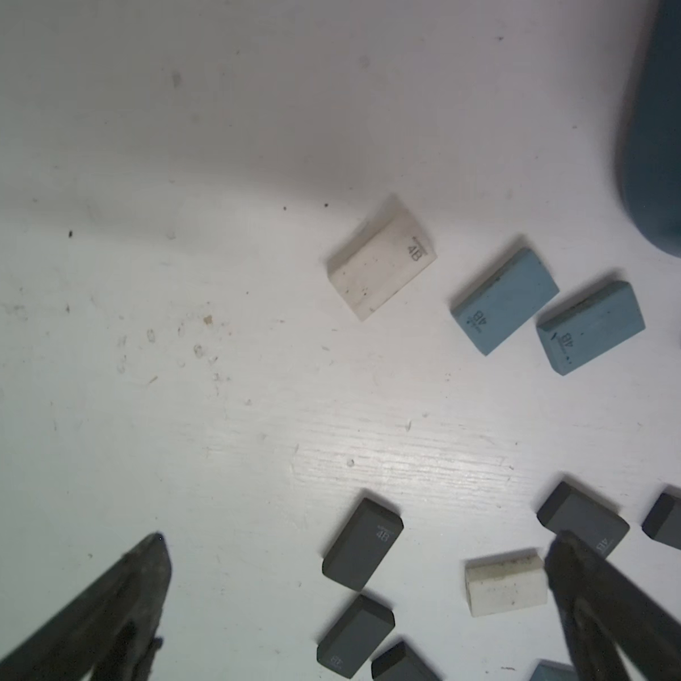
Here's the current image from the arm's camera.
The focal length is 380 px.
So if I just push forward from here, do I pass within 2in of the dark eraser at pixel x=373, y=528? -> No.
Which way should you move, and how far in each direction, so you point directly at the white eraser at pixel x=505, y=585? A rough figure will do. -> Right: 3in / down: 5in.
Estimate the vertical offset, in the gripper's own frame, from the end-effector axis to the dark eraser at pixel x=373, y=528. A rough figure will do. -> Down: 3in.
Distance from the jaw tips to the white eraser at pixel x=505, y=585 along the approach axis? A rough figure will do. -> 3in.
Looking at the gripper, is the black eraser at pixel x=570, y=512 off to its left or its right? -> Right.
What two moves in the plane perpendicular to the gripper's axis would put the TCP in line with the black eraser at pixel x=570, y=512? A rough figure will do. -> Right: 4in / down: 3in.
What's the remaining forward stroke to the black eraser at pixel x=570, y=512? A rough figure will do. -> 3in.
